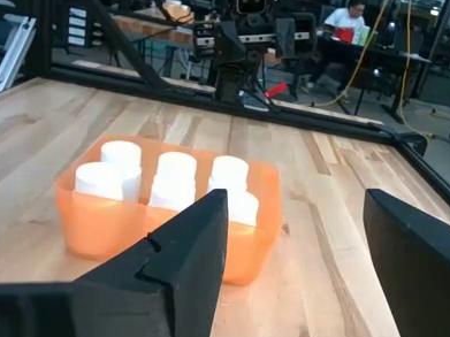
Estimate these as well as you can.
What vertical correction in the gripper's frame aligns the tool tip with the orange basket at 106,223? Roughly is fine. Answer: down 10 cm
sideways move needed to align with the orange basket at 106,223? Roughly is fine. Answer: left 14 cm
